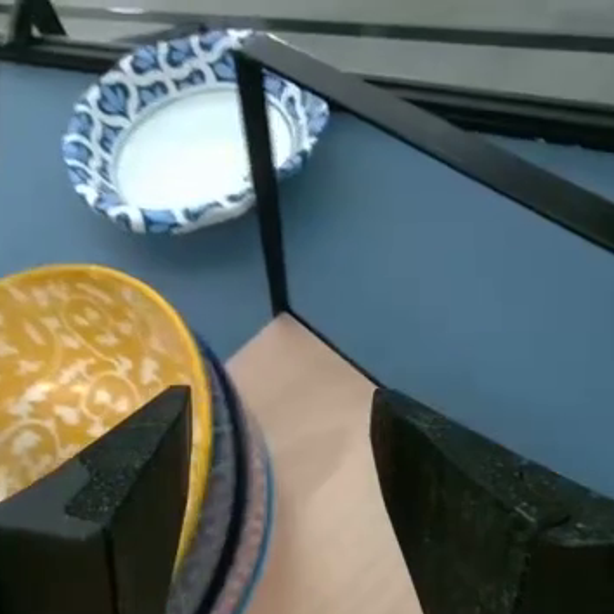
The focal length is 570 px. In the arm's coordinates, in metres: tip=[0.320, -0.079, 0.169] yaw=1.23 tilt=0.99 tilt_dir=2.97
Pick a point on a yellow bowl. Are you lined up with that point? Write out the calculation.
Yellow bowl: at (61, 346)
Where the gripper would land if it went straight down: (347, 552)
Offset right in the picture ≈ -0.079 m
Offset up in the picture ≈ 0.050 m
Picture right, in the arm's axes = (cos(yaw), sin(yaw)) = (cos(1.23), sin(1.23)) = (0.334, 0.942)
Picture up, in the arm's axes = (-sin(yaw), cos(yaw)) = (-0.942, 0.334)
Move = offset right · picture right + offset up · picture up = -0.079 · (0.334, 0.942) + 0.050 · (-0.942, 0.334) = (-0.073, -0.058) m
New position = tip + move = (0.320, -0.079) + (-0.073, -0.058) = (0.247, -0.137) m
Length of the move = √((-0.073)² + (-0.058)²) = 0.093 m
Lined up (within 0.02 m)? 0.093 ≥ 0.02, so no
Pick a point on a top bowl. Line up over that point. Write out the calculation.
Top bowl: at (153, 137)
Where the gripper would land if it went straight down: (347, 552)
Offset right in the picture ≈ -0.111 m
Offset up in the picture ≈ 0.300 m
Picture right, in the arm's axes = (cos(yaw), sin(yaw)) = (cos(1.23), sin(1.23)) = (0.334, 0.942)
Picture up, in the arm's axes = (-sin(yaw), cos(yaw)) = (-0.942, 0.334)
Move = offset right · picture right + offset up · picture up = -0.111 · (0.334, 0.942) + 0.300 · (-0.942, 0.334) = (-0.320, -0.004) m
New position = tip + move = (0.320, -0.079) + (-0.320, -0.004) = (0.000, -0.083) m
Length of the move = √((-0.320)² + (-0.004)²) = 0.320 m
Lined up to begin with (within 0.02 m)? 0.320 ≥ 0.02, so no
